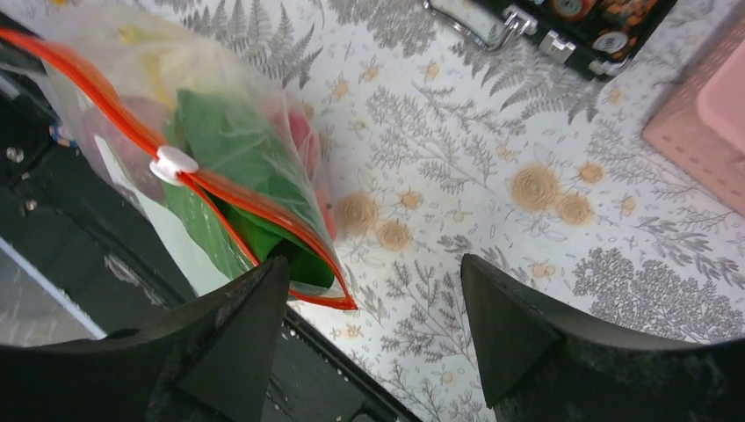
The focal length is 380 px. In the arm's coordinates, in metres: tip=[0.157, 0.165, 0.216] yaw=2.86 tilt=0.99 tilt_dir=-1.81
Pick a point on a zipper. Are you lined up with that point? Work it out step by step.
Zipper: pixel (53, 52)
Where the gripper would land if lowered straight down: (391, 260)
Offset right in the picture ≈ -0.127 m
Offset up in the picture ≈ 0.084 m
Picture right, in the arm's axes = (cos(yaw), sin(yaw)) = (cos(2.86), sin(2.86)) = (-0.961, 0.278)
Picture up, in the arm's axes = (-sin(yaw), cos(yaw)) = (-0.278, -0.961)
Move = offset right × picture right + offset up × picture up = -0.127 × (-0.961, 0.278) + 0.084 × (-0.278, -0.961) = (0.099, -0.116) m
Goal = tip + move = (0.157, 0.165) + (0.099, -0.116) = (0.256, 0.049) m
Length of the move = √(0.099² + (-0.116)²) = 0.153 m
Lined up (within 0.02 m)? 0.153 ≥ 0.02, so no
